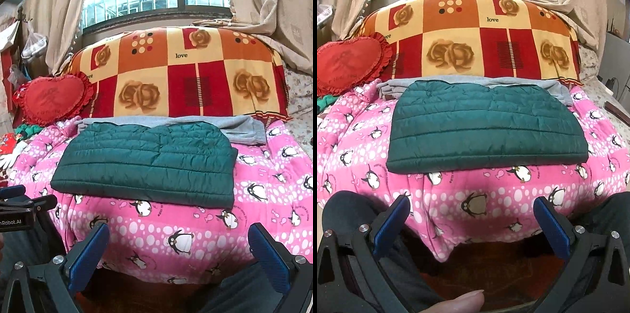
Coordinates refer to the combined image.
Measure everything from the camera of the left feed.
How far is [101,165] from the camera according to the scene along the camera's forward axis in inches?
14.23

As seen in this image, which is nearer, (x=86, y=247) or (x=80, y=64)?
(x=86, y=247)

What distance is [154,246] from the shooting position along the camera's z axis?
0.914ft

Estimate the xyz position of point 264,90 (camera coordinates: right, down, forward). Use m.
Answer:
(0.464, -0.315, 0.583)

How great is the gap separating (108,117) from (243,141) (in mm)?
585

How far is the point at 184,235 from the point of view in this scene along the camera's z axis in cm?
27.0

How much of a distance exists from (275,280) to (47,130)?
87.4 centimetres

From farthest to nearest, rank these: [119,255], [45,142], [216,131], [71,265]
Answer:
[45,142], [216,131], [119,255], [71,265]

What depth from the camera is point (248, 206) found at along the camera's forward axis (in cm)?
28.0

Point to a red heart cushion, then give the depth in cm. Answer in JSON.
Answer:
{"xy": [54, 99], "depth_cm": 71.5}

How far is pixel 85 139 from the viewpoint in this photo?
494mm

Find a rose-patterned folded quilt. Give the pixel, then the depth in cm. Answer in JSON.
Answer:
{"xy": [180, 75], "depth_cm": 69.0}

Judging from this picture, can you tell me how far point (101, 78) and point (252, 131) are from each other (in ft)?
2.530

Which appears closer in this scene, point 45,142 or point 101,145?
point 101,145

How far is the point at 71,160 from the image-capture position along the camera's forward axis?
40.3cm

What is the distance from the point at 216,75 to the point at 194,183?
573mm

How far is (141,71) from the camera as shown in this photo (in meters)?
0.731

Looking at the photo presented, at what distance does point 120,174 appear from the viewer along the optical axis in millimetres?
336

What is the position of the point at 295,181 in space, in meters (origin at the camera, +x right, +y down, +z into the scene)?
(0.349, 0.054, 0.308)
